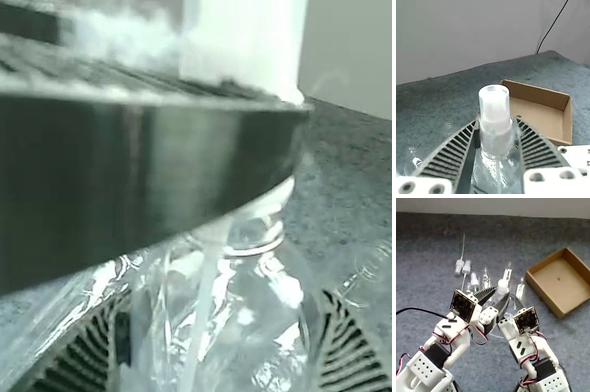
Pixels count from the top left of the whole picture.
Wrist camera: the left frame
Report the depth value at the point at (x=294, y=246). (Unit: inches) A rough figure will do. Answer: 12 inches.
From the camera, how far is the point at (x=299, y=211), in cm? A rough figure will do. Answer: 33 centimetres.
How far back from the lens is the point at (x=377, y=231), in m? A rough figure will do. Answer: 0.32 metres.
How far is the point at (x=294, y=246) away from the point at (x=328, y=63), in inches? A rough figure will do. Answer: 9 inches.
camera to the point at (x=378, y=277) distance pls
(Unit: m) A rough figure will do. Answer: 0.28 metres.
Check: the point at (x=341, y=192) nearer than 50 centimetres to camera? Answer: Yes.
